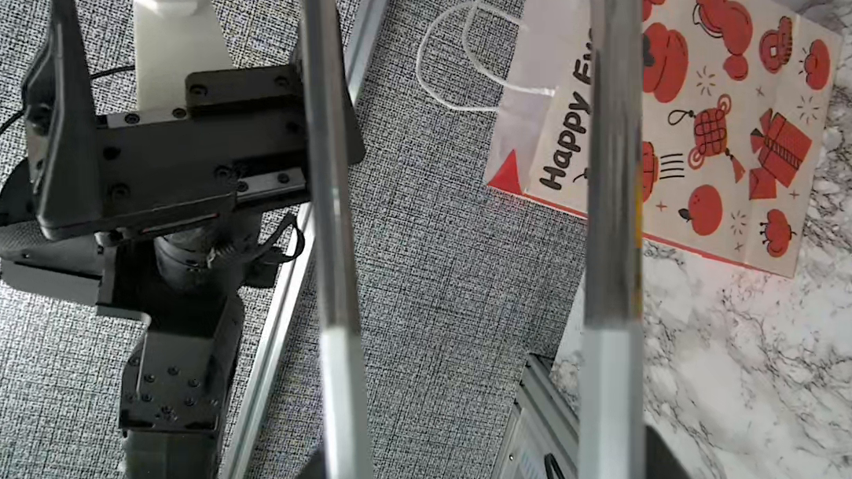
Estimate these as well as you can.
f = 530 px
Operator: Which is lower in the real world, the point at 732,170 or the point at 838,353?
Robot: The one that's lower is the point at 838,353.
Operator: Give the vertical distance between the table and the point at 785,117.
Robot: Measured up from the table, the point at 785,117 is at 4.4 cm.
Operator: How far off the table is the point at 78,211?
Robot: Measured up from the table, the point at 78,211 is at 48.1 cm.
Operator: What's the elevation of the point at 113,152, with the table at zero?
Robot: Relative to the table, the height of the point at 113,152 is 48.5 cm.
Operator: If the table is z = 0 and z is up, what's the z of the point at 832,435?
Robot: The point at 832,435 is 0.0 cm above the table.
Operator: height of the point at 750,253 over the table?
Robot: The point at 750,253 is 5.2 cm above the table.
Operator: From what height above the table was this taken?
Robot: The lens's height over the table is 41.5 cm.
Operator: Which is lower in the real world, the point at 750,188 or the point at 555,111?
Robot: Of the point at 750,188 and the point at 555,111, the point at 750,188 is lower.
